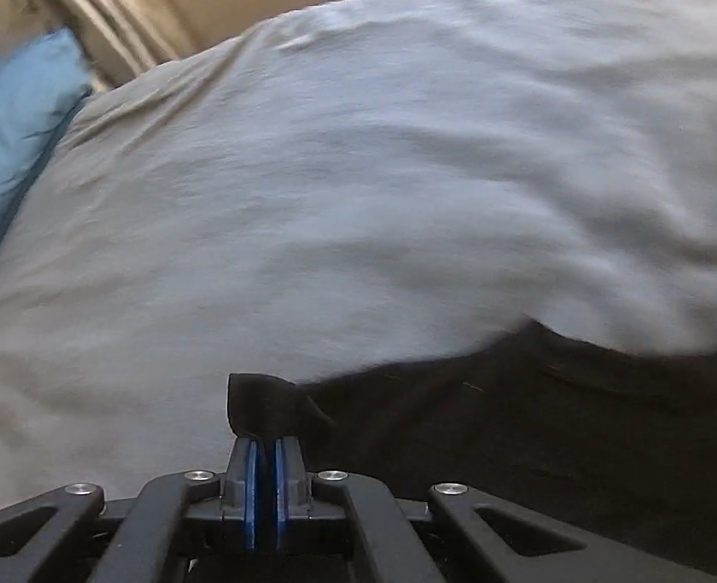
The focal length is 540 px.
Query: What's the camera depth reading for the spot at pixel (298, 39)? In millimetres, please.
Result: 554 millimetres
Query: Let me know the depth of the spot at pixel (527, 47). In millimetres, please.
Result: 398 millimetres
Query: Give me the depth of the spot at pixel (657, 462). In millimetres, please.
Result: 197 millimetres
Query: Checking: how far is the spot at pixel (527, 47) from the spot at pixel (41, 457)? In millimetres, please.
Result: 490 millimetres
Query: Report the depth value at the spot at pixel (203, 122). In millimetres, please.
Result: 521 millimetres
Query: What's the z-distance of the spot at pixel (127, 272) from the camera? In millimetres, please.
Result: 414 millimetres
